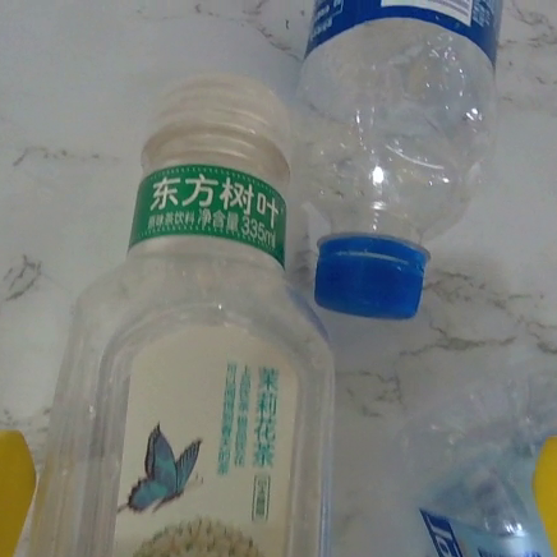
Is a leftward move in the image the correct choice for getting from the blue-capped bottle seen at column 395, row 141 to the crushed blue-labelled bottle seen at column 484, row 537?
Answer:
no
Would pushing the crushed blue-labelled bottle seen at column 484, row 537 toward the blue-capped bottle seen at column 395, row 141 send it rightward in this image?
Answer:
no
